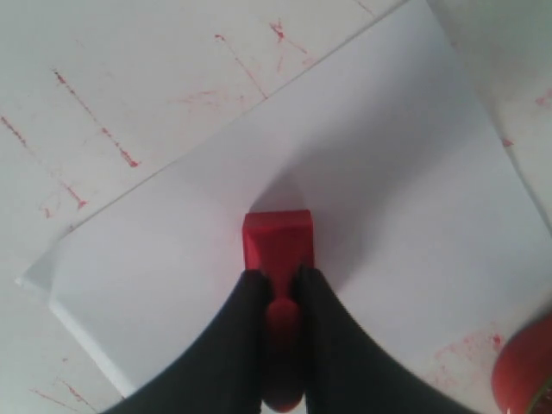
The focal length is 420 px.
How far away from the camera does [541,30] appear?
4.74 inches

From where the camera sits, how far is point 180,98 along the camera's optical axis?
119 millimetres

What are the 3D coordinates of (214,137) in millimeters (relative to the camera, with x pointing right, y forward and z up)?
(-17, 122, 14)

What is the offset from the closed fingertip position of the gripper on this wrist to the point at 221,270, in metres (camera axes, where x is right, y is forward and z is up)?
(-0.019, 0.014, 0.006)

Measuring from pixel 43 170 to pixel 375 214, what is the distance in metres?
0.10

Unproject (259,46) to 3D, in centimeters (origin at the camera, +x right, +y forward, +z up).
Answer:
(-0.4, 11.6, 3.9)

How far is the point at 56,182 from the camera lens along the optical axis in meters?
0.12

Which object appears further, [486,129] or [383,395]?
[486,129]

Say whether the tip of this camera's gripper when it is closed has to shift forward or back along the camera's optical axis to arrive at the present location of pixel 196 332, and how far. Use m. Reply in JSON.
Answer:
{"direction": "forward", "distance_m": 0.019}

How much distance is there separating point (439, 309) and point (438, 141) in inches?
2.20

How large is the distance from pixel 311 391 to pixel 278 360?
0.01 m

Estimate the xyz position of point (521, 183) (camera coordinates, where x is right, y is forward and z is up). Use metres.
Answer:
(0.075, 0.131, 0.001)

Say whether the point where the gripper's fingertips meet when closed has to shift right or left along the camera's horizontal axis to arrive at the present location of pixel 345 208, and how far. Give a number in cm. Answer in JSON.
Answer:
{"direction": "right", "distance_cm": 2.0}

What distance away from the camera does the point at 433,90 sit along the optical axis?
0.12m

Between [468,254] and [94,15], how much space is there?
0.427ft

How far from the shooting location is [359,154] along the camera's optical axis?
12.6 cm

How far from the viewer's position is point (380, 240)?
13.4cm

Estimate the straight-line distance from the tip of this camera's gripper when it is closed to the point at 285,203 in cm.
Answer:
2.9

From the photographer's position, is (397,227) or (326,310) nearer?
(326,310)

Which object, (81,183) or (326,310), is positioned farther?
(81,183)

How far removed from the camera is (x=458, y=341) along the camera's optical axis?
145 millimetres

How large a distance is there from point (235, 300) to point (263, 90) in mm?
58

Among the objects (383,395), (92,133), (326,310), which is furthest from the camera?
(92,133)

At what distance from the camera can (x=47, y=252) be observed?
0.429ft

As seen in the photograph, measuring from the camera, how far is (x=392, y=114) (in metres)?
0.12

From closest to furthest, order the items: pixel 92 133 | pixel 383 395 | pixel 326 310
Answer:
pixel 383 395 → pixel 326 310 → pixel 92 133

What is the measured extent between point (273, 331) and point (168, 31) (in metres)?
0.08
